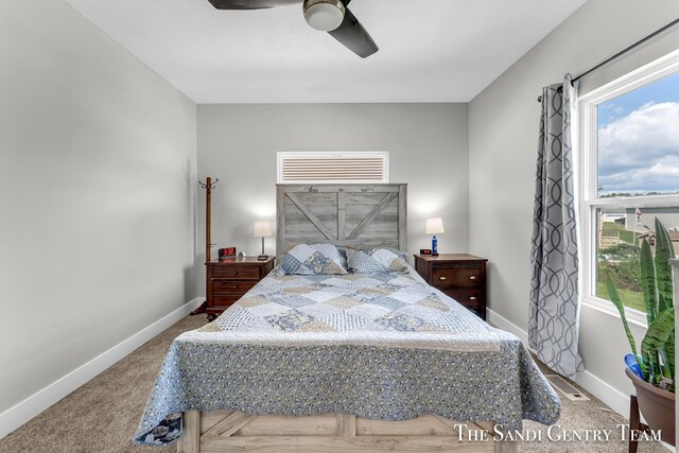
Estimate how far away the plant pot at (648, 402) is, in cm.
128.9
